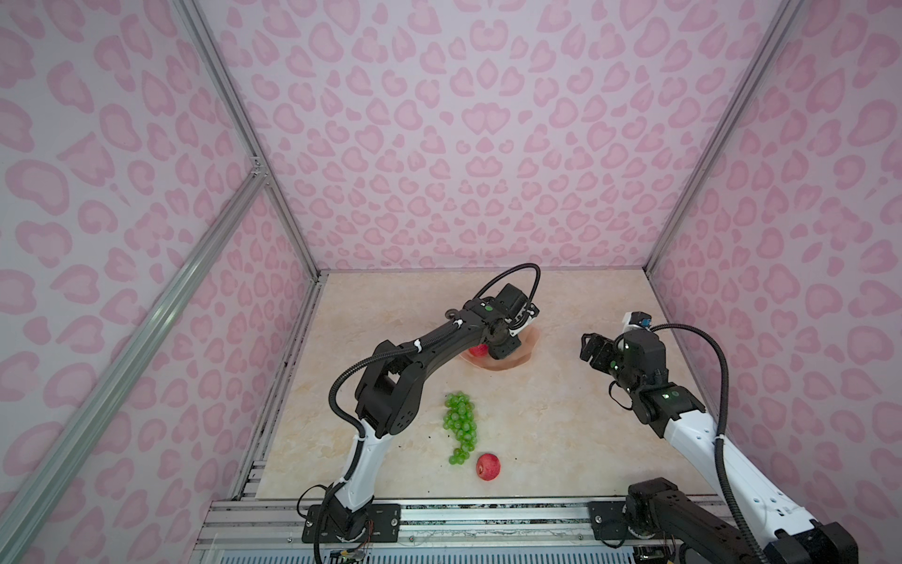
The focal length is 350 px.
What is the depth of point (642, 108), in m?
0.87
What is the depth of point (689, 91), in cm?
83.8
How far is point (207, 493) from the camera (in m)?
0.77
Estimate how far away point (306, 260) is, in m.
1.20
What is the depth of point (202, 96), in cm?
76.1
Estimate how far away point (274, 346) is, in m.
1.04
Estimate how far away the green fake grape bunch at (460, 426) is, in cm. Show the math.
Endpoints: (455, 392), (465, 459)
Real size ≈ 15.6 cm
Size in the image = √((465 − 455)² + (459 − 392)²) = 68 px
Depth = focal length × real size ÷ size in the image = 350 × 15.6 ÷ 68 = 80.3 cm
